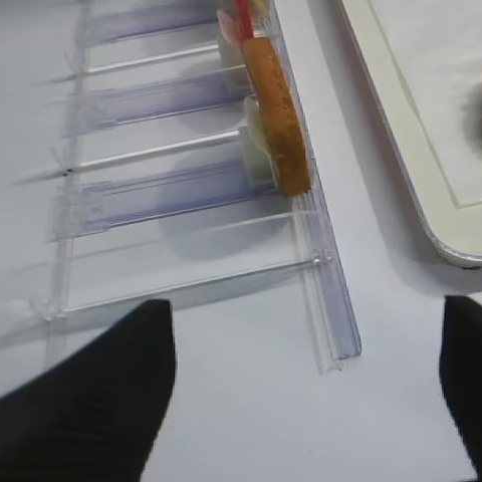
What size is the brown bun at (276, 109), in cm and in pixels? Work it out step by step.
True size ≈ 9.5 cm
Endpoints: (258, 38), (299, 194)
Apparent size = √((299 - 258)² + (194 - 38)²) = 161 px
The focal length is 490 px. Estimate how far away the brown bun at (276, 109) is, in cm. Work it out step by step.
Depth = focal length × true size / apparent size = 490 × 9.5 / 161 = 28.9 cm
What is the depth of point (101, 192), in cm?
35.7
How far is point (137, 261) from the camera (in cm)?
32.3
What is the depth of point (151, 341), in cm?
10.4
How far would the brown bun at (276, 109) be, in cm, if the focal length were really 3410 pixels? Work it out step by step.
Depth = focal length × true size / apparent size = 3410 × 9.5 / 161 = 201.2 cm
